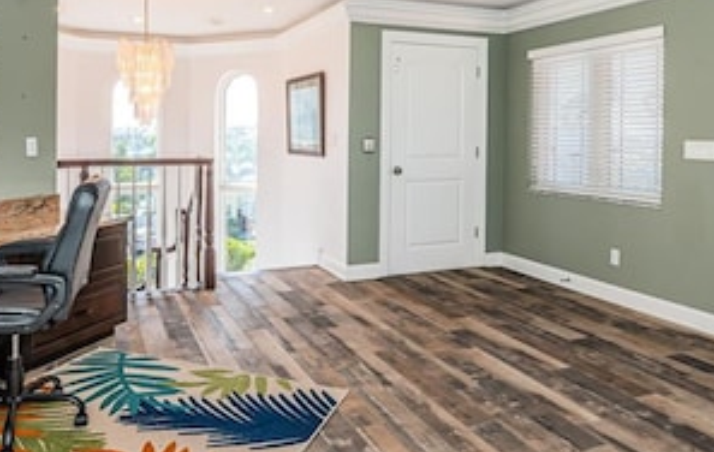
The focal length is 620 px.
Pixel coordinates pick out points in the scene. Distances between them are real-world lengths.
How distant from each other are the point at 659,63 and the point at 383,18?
7.33 feet

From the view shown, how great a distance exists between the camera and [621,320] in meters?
4.66

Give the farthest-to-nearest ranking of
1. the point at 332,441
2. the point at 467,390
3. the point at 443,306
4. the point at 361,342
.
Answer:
the point at 443,306, the point at 361,342, the point at 467,390, the point at 332,441

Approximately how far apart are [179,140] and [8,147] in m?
4.48

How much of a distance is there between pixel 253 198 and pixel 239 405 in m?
5.06

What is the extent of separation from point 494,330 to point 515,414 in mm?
1269

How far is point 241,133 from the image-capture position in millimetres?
7982

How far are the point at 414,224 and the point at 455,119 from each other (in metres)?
1.09

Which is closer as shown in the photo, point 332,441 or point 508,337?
point 332,441

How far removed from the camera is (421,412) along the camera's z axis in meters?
3.13

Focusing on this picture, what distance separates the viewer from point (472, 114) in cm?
601

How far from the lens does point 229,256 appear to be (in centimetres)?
837

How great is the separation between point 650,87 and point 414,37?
6.61 ft

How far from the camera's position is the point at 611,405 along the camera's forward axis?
3.26 metres

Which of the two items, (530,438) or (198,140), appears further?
(198,140)

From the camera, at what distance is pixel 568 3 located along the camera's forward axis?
17.1ft

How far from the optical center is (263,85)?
7.61 meters

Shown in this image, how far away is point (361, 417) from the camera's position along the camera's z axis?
10.1ft

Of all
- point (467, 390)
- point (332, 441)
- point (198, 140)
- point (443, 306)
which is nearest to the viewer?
point (332, 441)

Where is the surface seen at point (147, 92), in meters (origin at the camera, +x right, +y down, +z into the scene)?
(-2.10, -1.35, 5.92)

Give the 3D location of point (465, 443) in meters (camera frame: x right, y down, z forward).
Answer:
(0.45, 0.91, 2.84)

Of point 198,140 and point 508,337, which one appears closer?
point 508,337

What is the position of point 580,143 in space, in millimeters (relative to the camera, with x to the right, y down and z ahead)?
(1867, -736, 5369)
